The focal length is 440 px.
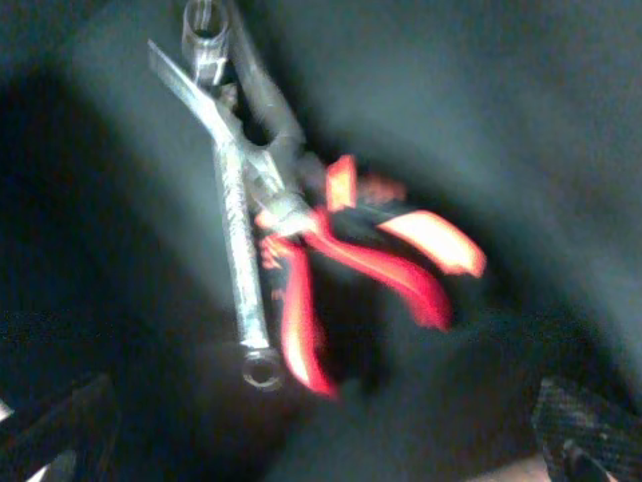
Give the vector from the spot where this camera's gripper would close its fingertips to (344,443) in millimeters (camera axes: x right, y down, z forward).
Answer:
(10, 57, 100)

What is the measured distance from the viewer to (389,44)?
6.30 inches

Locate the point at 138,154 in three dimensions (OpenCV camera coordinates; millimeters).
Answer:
(-77, -37, 184)

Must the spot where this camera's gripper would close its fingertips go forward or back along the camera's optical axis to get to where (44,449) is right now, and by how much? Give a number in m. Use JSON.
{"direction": "back", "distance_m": 0.023}

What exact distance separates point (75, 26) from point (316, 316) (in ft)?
0.494

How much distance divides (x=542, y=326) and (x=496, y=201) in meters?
0.058

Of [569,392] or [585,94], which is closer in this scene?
[569,392]

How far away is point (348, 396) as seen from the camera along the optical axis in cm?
22.0

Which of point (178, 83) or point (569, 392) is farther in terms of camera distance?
point (178, 83)

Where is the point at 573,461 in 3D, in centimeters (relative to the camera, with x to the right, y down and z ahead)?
(4.8, 4.2, 8.1)

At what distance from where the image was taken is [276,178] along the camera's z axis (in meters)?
0.163

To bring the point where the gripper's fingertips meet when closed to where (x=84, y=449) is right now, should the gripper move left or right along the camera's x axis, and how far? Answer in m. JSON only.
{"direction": "left", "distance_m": 0.046}

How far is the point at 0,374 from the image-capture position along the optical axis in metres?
0.143

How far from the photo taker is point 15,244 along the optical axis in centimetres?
17.5

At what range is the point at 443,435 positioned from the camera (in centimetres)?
16.7

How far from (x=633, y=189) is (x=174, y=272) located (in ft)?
0.664

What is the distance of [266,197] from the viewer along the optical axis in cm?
16.7

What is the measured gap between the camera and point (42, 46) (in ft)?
0.510

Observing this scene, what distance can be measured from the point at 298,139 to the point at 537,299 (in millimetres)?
128

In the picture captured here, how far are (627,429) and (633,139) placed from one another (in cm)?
14.3

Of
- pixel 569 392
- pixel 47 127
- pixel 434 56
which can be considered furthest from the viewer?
pixel 47 127

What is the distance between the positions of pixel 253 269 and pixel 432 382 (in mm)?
95

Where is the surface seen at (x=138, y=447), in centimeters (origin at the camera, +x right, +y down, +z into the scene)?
(-7.4, 8.4, 17.6)

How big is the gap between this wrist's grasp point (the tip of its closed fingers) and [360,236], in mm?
89

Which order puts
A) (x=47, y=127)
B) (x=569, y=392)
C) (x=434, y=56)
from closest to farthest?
(x=569, y=392)
(x=434, y=56)
(x=47, y=127)

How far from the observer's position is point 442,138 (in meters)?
0.172

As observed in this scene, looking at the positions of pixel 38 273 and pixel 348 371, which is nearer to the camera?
pixel 38 273
